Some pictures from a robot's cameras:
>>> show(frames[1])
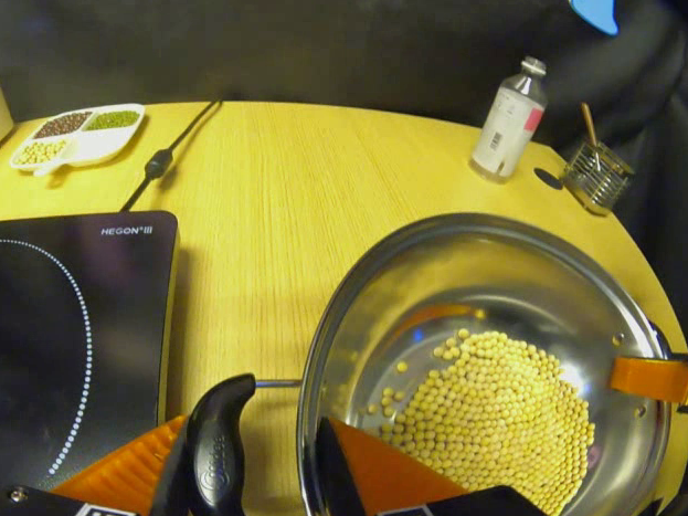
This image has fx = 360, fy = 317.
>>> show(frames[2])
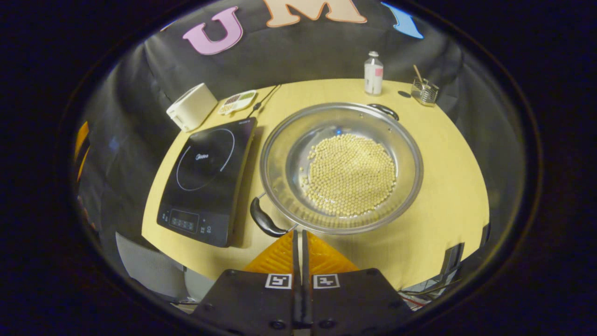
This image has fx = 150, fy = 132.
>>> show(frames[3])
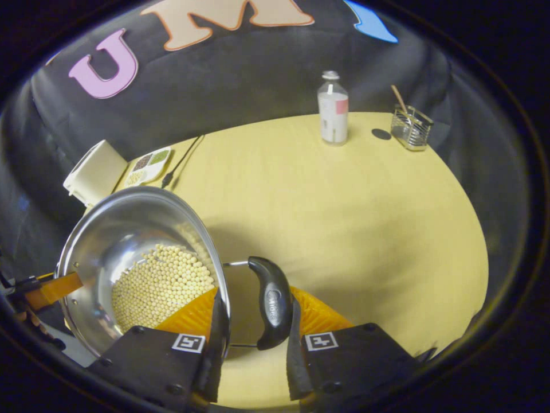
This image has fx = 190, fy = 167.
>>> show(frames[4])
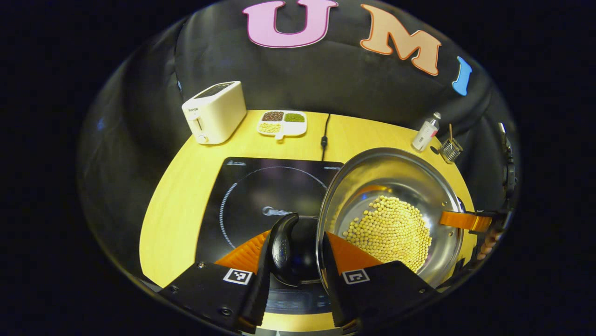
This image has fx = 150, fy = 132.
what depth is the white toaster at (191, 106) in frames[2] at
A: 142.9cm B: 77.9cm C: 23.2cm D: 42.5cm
D
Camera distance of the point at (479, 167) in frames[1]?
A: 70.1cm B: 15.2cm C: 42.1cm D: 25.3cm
C
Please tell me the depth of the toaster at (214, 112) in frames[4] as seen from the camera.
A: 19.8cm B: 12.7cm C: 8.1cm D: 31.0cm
D
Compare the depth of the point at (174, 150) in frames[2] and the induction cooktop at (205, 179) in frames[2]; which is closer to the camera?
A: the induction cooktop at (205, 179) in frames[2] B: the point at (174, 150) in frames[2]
A
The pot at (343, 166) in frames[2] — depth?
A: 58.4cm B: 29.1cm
B
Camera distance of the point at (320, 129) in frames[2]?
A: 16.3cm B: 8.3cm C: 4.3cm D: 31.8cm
D
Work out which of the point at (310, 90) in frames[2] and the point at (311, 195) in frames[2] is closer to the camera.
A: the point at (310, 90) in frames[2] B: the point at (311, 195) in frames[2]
B
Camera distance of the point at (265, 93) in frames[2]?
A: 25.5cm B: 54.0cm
B
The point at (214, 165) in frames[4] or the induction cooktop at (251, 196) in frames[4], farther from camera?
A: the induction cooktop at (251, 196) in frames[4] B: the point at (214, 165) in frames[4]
B
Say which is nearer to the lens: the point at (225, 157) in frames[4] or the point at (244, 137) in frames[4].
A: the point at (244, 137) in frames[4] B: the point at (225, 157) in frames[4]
B
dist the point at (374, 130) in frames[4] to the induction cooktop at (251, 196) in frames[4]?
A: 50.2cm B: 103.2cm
A
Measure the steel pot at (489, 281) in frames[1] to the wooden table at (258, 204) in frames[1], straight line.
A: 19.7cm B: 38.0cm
A
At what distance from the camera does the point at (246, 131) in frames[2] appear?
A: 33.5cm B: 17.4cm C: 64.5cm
A
